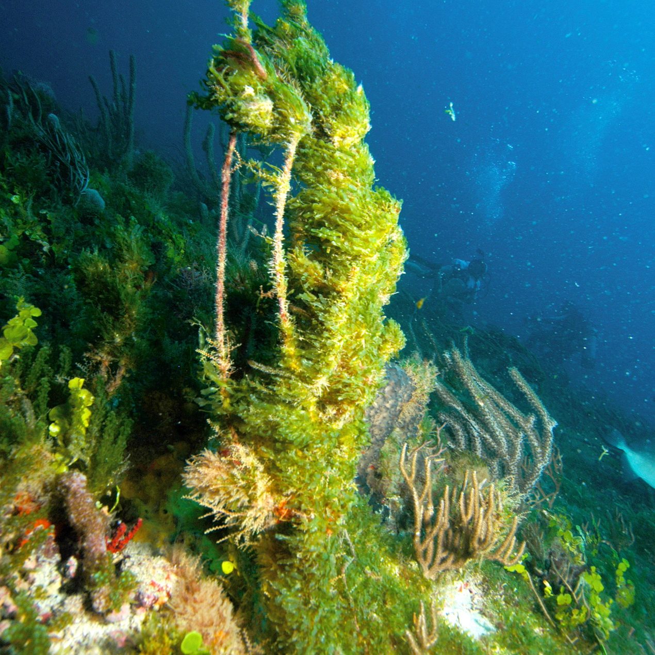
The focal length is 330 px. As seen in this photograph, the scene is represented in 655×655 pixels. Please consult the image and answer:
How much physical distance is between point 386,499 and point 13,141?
8483 mm

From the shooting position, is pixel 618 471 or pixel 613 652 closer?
pixel 613 652

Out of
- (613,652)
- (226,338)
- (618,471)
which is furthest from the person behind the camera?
(618,471)

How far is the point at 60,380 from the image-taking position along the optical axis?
8.48ft

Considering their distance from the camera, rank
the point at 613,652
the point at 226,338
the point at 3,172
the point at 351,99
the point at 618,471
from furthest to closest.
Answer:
the point at 618,471 > the point at 3,172 > the point at 613,652 > the point at 226,338 > the point at 351,99

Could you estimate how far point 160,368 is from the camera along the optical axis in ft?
10.9

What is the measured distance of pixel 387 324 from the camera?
106 inches

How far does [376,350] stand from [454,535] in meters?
2.52

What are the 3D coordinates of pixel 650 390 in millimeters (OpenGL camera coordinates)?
(44219, -8576, -45469)

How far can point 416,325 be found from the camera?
11.9 metres

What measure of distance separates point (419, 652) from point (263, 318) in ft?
9.15

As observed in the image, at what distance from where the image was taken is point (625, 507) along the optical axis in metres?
7.72

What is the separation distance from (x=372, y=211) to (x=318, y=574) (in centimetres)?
226

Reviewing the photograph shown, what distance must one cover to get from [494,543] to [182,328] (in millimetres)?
4388

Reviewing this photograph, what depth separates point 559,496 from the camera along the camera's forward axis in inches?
280

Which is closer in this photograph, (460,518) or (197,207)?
(460,518)

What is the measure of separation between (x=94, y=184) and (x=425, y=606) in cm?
864

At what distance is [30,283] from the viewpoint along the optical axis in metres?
3.66

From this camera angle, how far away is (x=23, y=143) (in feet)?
19.6

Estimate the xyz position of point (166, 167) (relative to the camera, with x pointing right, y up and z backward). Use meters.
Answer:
(-4.78, 4.73, -9.84)

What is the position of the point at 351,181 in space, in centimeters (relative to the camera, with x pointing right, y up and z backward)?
(15, 94, -213)

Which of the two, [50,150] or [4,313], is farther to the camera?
[50,150]

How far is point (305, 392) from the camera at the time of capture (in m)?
2.13
